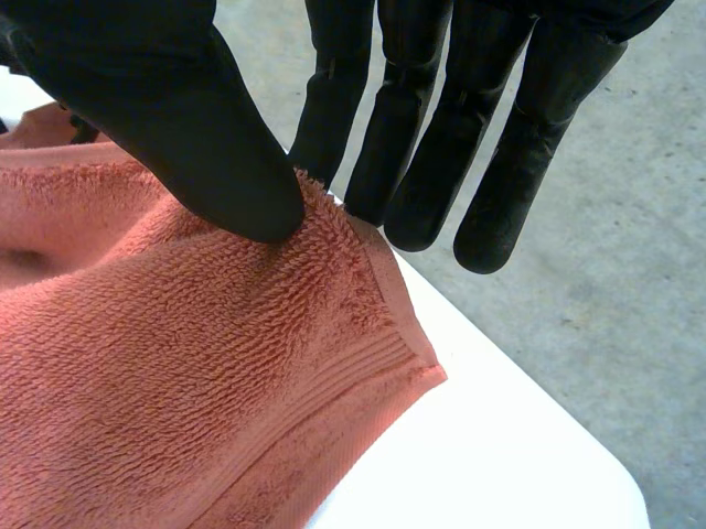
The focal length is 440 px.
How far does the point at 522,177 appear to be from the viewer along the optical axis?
115 mm

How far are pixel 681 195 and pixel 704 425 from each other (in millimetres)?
329

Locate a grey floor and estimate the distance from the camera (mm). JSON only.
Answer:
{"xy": [618, 277], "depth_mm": 631}

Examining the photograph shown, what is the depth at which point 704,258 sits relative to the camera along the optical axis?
0.58 meters

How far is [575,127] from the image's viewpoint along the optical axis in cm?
62.6

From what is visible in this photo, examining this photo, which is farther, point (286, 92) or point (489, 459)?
point (286, 92)

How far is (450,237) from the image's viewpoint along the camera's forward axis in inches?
29.05

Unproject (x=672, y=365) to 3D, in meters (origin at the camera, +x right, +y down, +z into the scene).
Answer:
(0.463, 0.150, 0.617)

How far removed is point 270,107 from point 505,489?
75.7 centimetres

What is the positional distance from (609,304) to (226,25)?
0.88 m

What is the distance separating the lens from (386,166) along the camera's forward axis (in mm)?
138

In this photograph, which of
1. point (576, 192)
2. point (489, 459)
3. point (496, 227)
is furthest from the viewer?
point (576, 192)

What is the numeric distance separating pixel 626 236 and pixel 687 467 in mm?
351

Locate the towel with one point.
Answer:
(164,386)

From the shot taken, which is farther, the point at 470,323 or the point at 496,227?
the point at 470,323

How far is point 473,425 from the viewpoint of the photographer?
0.51 meters

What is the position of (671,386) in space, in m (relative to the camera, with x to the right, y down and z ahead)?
(0.465, 0.181, 0.621)

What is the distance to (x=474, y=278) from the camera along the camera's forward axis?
0.73 m

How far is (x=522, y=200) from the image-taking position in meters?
0.12
